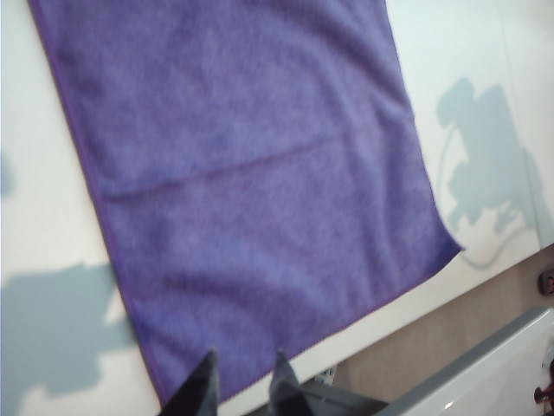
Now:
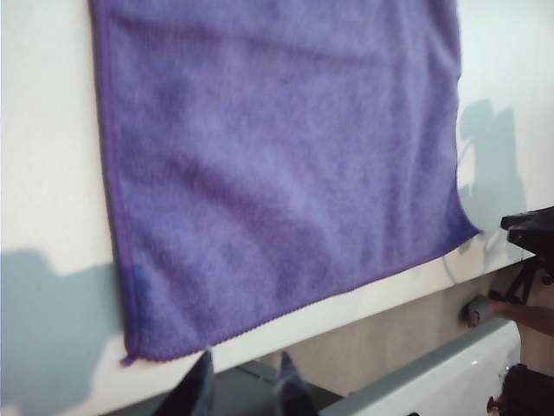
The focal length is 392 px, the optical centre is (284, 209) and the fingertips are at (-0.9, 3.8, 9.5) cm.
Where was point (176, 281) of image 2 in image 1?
[188, 359]
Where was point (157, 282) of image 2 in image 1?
[175, 364]
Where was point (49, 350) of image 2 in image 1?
out of view
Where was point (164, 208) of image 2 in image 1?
[169, 311]
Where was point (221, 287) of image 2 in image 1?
[225, 355]
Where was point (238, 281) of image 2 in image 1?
[239, 346]
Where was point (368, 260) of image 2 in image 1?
[355, 300]
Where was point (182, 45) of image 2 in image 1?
[158, 197]
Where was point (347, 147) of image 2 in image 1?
[313, 216]
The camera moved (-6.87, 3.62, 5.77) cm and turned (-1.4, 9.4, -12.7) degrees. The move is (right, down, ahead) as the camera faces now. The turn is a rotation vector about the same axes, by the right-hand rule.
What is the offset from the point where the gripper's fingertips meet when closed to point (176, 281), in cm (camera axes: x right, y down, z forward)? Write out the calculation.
Match in image 1: (188, 359)
Lens distortion: small
With the camera's turn undone = (188, 359) rotated by (1.4, -9.4, 12.7) degrees = (86, 324)
Disparity in x = 86 - 176 = -90 px
Pixels from centre = 86 - 284 = -198 px
Depth = (focal length * move right - pixels from centre * move ahead) / disparity = (392 * (-6.87) - (-198) * 5.77) / (-90) = (-2693.04 - (-1142.46)) / (-90) = -1550.58 / (-90) = 17.2 cm
Right of the camera = (x - centre x) * depth / focal length = (176 - 284) * 17.2 / 392 = -4.7 cm
Down from the camera = (y - centre y) * depth / focal length = (281 - 209) * 17.2 / 392 = 3.2 cm
From the fingertips = (right, down, depth) - fingertips = (-4.7, 3.2, 17.2) - (-0.9, 3.8, 9.5) = (-3.8, -0.6, 7.7) cm
Would closing now pinch that exact spot? no
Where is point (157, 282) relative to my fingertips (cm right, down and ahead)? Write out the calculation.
Match in image 1: (175, 364)
Lens distortion: small
With the camera's turn undone = (175, 364) rotated by (1.4, -9.4, 12.7) degrees = (70, 327)
Disparity in x = 70 - 157 = -87 px
Pixels from centre = 70 - 284 = -214 px
Depth = (focal length * move right - pixels from centre * move ahead) / disparity = (392 * (-6.87) - (-214) * 5.77) / (-87) = (-2693.04 - (-1234.78)) / (-87) = -1458.26 / (-87) = 16.8 cm
Right of the camera = (x - centre x) * depth / focal length = (157 - 284) * 16.8 / 392 = -5.4 cm
Down from the camera = (y - centre y) * depth / focal length = (282 - 209) * 16.8 / 392 = 3.1 cm
From the fingertips = (right, down, depth) - fingertips = (-5.4, 3.1, 16.8) - (-0.9, 3.8, 9.5) = (-4.5, -0.7, 7.3) cm
Would closing now pinch that exact spot? no
